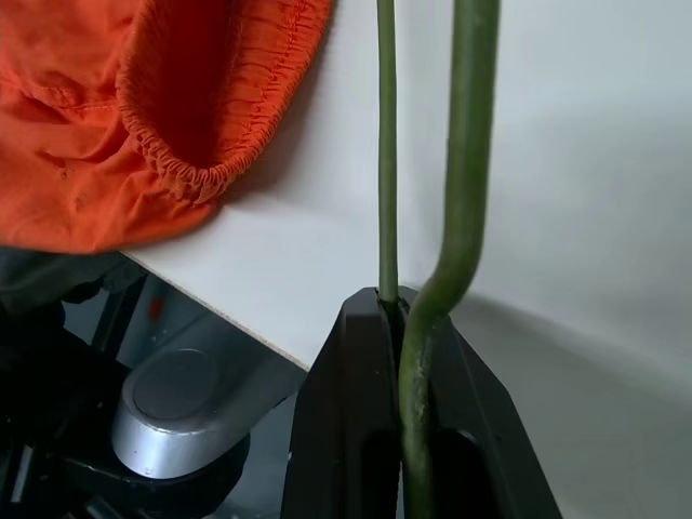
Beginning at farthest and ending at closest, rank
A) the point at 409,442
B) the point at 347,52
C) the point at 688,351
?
the point at 347,52 → the point at 688,351 → the point at 409,442

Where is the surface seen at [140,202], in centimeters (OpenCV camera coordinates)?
(-6.3, -1.8, 13.4)

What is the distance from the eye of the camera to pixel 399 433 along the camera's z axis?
0.194ft

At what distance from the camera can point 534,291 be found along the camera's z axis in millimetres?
96

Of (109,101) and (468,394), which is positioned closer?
(468,394)

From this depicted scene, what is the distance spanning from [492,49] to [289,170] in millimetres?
87

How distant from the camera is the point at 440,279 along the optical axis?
60mm

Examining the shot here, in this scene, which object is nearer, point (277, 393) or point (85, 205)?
point (85, 205)

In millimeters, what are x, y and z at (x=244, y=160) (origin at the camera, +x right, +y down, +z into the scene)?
(-28, -29, 125)

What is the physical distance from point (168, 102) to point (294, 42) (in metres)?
0.044

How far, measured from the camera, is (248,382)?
294 mm

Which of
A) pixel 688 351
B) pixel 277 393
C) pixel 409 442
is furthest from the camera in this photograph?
pixel 277 393

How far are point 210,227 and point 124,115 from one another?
4.2cm

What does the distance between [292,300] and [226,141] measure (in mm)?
55

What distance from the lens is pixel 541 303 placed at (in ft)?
0.313

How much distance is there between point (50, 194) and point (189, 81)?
6.8 cm

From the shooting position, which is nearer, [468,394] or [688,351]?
[468,394]

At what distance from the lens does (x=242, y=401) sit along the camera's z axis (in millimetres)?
287

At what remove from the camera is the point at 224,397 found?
0.924 ft

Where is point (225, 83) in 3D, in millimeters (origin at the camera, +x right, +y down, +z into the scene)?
(-37, -57, 137)

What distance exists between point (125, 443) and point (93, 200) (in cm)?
18.7

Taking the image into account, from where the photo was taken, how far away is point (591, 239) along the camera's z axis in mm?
91

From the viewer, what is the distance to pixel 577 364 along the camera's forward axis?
0.310ft
